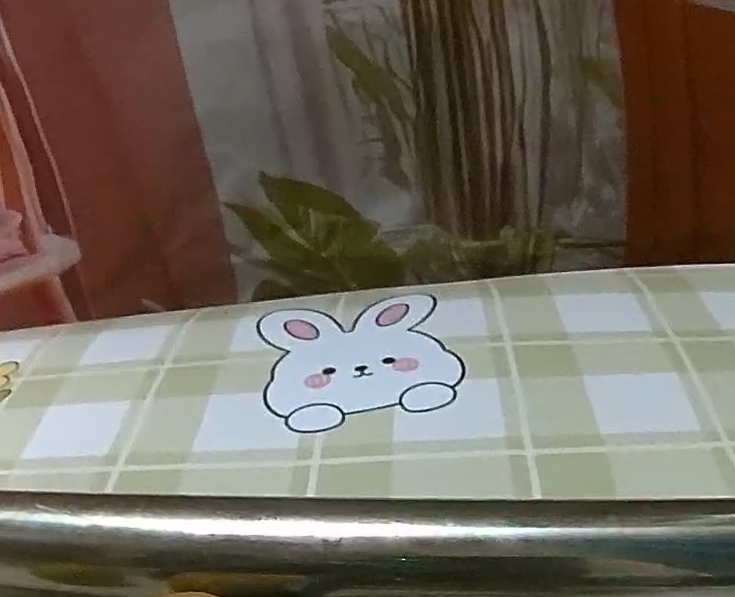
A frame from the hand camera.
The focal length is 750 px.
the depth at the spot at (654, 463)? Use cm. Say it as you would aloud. twenty-two centimetres
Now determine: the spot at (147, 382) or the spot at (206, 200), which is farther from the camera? the spot at (206, 200)
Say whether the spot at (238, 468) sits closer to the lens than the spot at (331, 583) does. no
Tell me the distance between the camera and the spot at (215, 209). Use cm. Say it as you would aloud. fifty-four centimetres
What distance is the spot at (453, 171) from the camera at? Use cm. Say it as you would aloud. fifty-four centimetres
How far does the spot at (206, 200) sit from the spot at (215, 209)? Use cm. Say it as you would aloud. one centimetre
